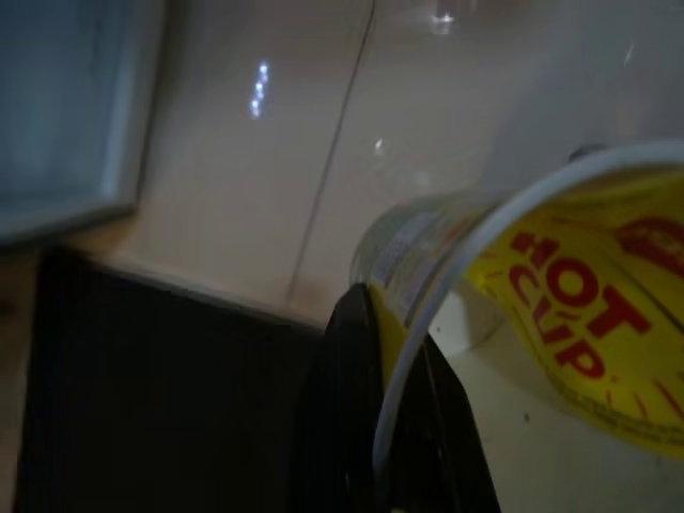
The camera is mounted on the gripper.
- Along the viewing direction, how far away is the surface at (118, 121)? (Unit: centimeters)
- 44.9 cm
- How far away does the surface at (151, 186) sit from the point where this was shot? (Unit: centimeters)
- 54.2 cm
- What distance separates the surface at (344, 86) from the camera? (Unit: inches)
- 20.1 in
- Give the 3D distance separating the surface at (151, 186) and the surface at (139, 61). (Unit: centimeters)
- 15.6 cm
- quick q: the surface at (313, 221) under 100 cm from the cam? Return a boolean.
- true
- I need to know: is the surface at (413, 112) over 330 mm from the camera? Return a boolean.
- true
